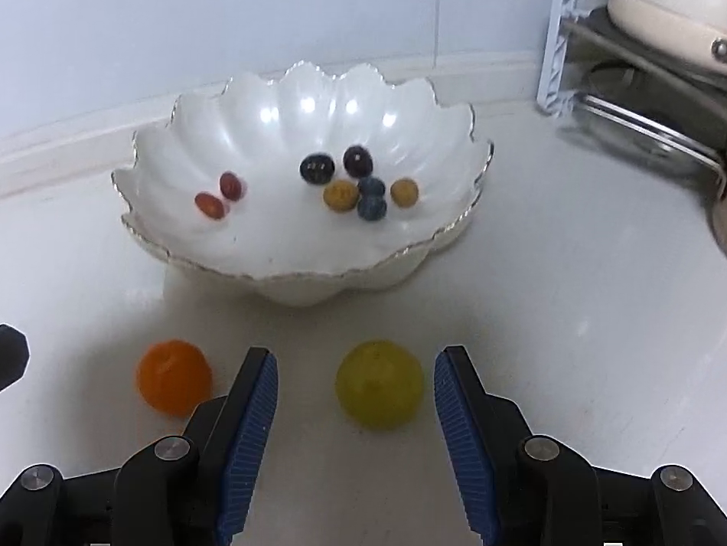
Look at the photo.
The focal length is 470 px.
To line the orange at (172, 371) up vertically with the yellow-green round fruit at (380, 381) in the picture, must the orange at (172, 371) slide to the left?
no
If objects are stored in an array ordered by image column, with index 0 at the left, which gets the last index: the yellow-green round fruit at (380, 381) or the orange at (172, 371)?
the yellow-green round fruit
